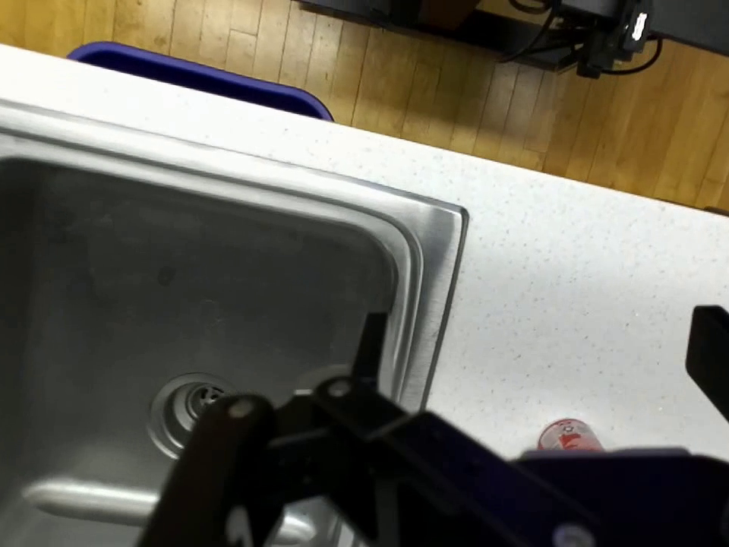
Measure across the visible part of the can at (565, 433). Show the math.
Real size ≈ 4.9 cm
Opposite edges: (542, 433), (595, 435)
Apparent size = sqrt((595 - 542)^2 + (435 - 433)^2) = 53 px
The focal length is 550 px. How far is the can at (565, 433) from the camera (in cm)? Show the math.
Depth = focal length * real size / apparent size = 550 * 4.9 / 53 = 50.8 cm
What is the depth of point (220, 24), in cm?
121.2
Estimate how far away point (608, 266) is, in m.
0.50
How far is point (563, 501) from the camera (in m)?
0.07
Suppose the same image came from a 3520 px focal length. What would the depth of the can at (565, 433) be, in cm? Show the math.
Depth = focal length * real size / apparent size = 3520 * 4.9 / 53 = 325.4 cm
